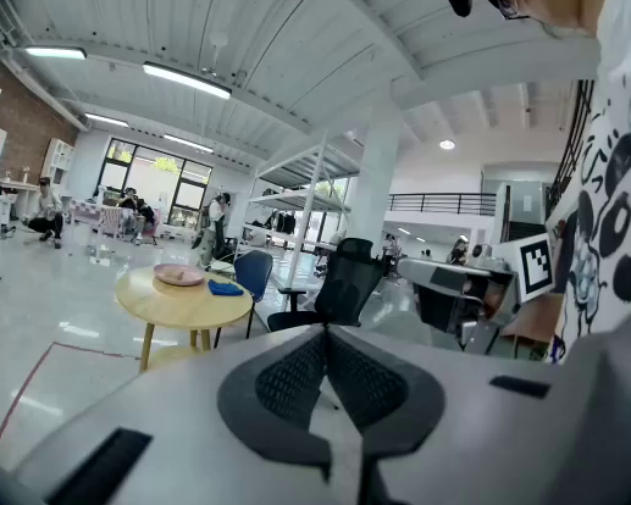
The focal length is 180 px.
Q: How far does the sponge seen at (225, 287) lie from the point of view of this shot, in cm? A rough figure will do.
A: approximately 88 centimetres
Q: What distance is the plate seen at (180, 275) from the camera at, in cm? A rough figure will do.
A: approximately 76 centimetres
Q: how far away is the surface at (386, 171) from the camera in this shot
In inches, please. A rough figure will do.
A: approximately 62 inches
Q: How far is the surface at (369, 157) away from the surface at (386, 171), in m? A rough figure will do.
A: approximately 0.21 metres
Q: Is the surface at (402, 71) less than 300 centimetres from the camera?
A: yes
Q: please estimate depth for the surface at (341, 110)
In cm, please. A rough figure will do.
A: approximately 213 centimetres
